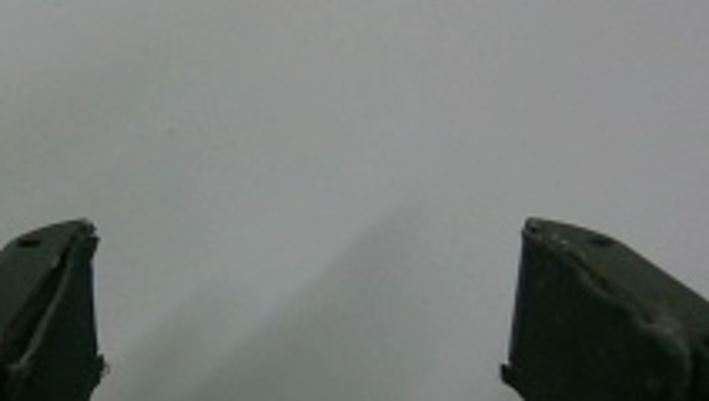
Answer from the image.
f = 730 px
Question: From where this photo was taken, how far away is point (637, 8)?
Answer: 239 millimetres

Question: What is the depth value of point (667, 242)?
Answer: 199 millimetres

Question: What's the z-distance of point (379, 21) from the camera?
Answer: 208 millimetres

Question: Camera-to-point (573, 68) range?
Answer: 220 millimetres

Question: How far are point (590, 108) and point (573, 68) from each other?
Answer: 13 millimetres

Question: At what distance from the camera does point (349, 15) appear?
Answer: 206 millimetres

